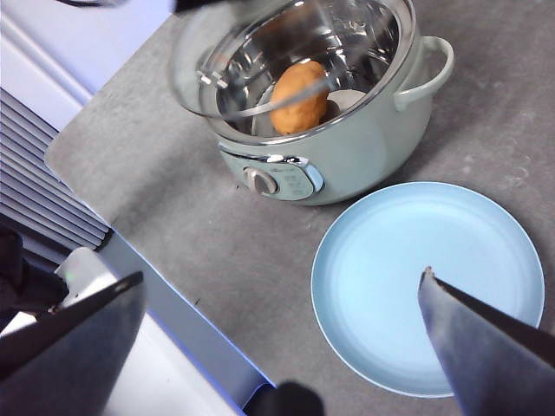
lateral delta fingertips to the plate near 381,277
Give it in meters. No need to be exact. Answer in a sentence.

Measured left/right from the fingertips, the plate near 381,277 sits 0.10 meters right.

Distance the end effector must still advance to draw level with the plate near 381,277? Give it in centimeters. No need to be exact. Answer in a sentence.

Looking down the gripper's axis, the fingertips are behind the plate near 381,277 by 22 centimeters.

